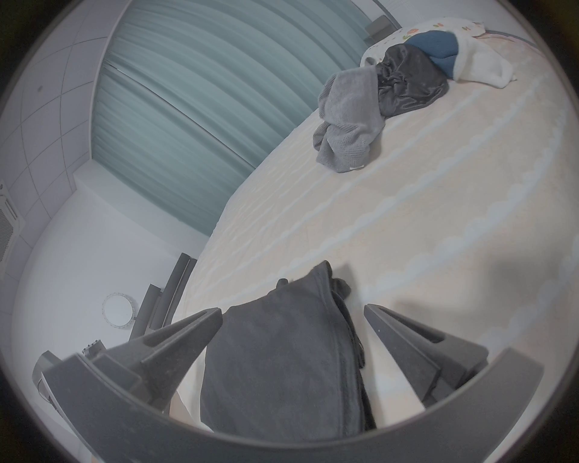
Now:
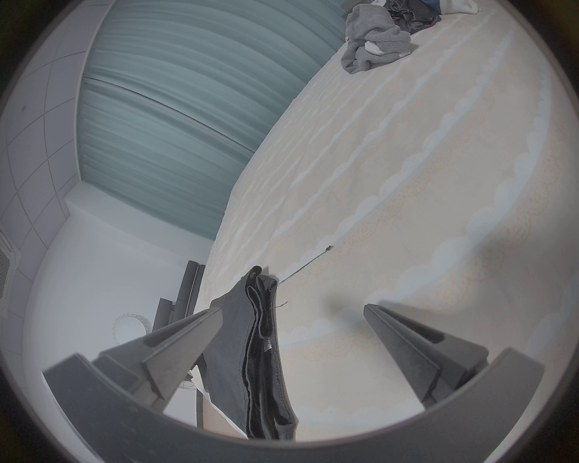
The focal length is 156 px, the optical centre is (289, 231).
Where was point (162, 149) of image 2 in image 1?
[170, 148]
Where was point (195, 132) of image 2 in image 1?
[201, 138]
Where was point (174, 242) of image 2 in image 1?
[170, 233]
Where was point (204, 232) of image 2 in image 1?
[201, 228]
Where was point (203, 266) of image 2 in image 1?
[194, 260]
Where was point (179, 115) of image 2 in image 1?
[188, 120]
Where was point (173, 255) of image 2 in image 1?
[168, 245]
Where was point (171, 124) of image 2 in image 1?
[179, 126]
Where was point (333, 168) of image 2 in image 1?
[249, 283]
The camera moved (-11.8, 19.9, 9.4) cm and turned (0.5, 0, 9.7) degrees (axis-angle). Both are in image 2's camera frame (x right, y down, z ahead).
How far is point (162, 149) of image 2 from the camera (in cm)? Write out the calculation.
In image 1: (170, 148)
Lens distortion: too large to triangulate
Estimated depth ≈ 125.5 cm
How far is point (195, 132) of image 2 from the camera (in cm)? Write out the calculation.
In image 1: (201, 138)
Lens distortion: too large to triangulate
Estimated depth ≈ 120.4 cm
